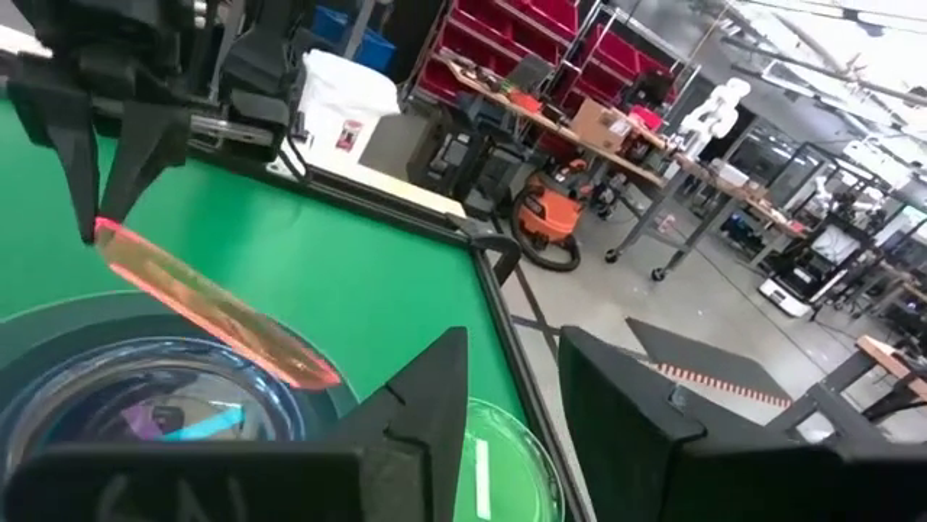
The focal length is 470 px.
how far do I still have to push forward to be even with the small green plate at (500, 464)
25.2 centimeters

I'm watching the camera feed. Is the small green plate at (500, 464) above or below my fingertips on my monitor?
below

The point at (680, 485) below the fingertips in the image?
yes

